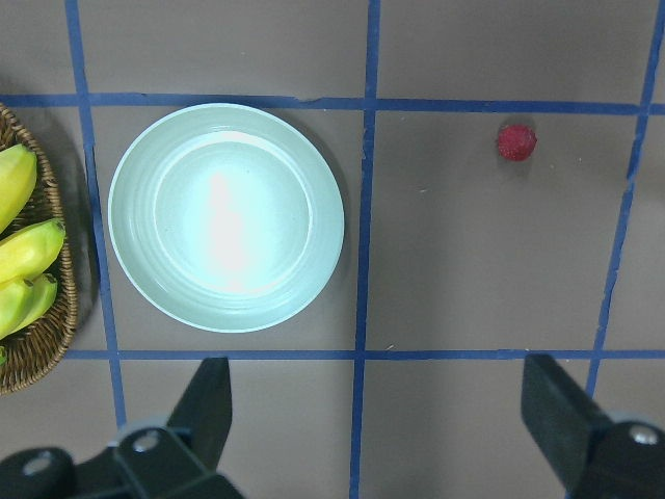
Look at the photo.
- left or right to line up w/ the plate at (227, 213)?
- Left, no doubt.
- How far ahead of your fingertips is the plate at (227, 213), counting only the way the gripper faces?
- Around 0.270 m to go.
